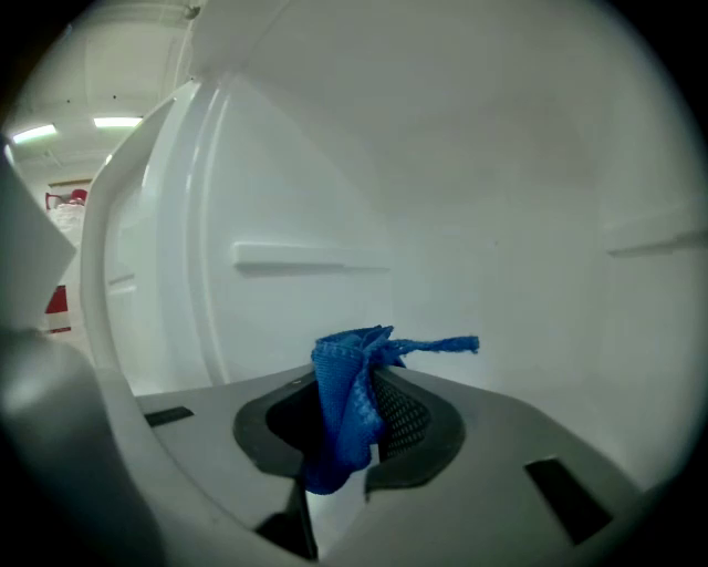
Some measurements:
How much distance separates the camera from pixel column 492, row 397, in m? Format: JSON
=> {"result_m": 0.051}
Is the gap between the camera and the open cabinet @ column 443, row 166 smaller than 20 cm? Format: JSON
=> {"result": true}
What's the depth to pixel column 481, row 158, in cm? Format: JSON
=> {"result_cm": 10.6}
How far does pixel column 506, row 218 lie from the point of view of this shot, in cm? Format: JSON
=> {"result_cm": 10.3}
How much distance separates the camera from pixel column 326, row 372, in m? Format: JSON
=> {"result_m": 0.083}
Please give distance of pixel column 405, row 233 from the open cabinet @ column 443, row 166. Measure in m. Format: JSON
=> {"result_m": 0.075}
